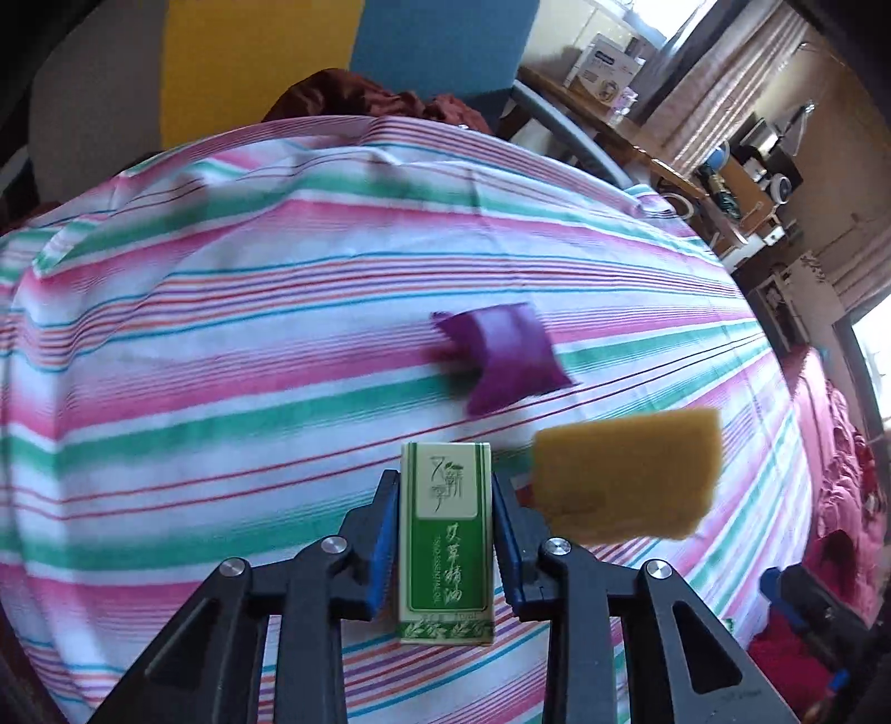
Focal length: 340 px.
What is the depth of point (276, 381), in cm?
13.5
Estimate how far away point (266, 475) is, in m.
0.119
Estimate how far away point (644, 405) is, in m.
0.210
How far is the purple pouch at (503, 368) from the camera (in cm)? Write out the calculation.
Real size: about 4.5 cm
Opposite edges: (482, 308), (515, 402)
Size in pixels = sqrt((515 - 482)^2 + (402 - 308)^2) = 100 px
Distance from the camera = focal length * real size / size in pixels = 340 * 4.5 / 100 = 15.3 cm
